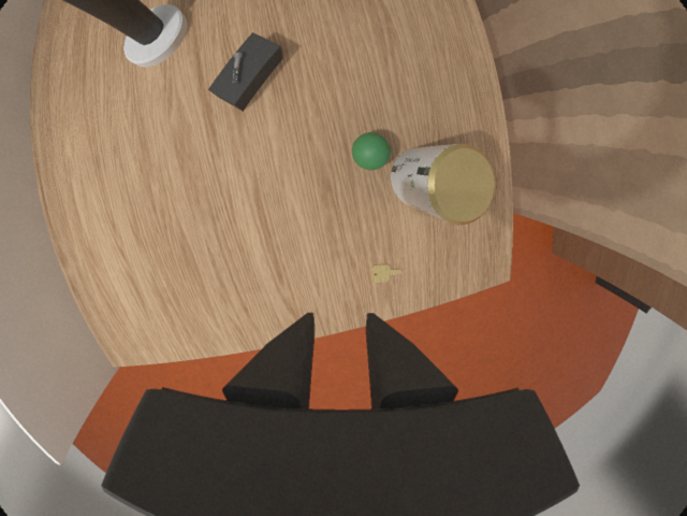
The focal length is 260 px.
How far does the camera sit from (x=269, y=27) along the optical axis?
0.723 feet

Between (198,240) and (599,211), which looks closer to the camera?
(198,240)

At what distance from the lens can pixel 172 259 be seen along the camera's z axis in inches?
11.77

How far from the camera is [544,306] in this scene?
160.0cm

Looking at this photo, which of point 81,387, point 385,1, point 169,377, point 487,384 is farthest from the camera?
point 487,384

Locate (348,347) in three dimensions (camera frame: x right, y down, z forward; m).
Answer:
(0.027, 0.500, 1.412)

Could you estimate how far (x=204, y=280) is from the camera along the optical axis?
315 millimetres

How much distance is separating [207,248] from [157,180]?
113 mm

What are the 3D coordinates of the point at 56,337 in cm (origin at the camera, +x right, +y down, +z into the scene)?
(-46.0, 12.6, 22.4)

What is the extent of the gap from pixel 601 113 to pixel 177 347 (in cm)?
94.9

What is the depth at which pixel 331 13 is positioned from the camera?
223 mm

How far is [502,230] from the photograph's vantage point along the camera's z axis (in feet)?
1.164

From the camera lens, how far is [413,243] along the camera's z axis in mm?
340

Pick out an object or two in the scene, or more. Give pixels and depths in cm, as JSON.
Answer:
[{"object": "can", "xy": [444, 182], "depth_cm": 20.4}, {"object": "ball", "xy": [370, 151], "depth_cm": 25.2}, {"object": "key", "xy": [383, 273], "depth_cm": 34.5}, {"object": "bolt", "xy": [236, 67], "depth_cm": 19.9}]

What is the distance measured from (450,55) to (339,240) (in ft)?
0.968

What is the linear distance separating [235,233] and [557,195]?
76.8 cm

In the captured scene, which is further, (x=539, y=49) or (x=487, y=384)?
(x=487, y=384)

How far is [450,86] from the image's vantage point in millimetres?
273
